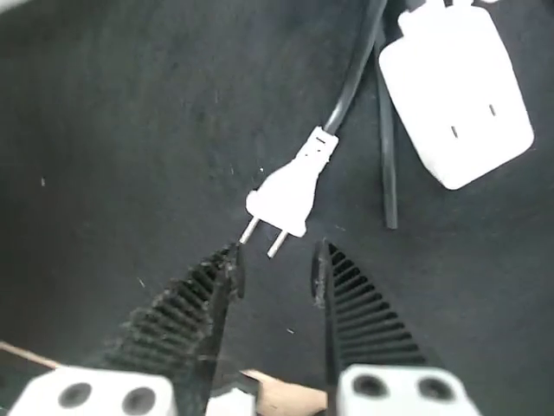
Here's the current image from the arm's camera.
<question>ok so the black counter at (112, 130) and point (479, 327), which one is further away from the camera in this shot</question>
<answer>point (479, 327)</answer>
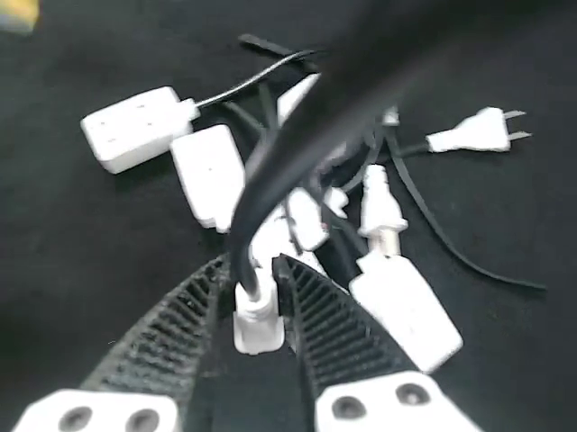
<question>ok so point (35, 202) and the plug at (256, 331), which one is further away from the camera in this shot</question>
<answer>point (35, 202)</answer>
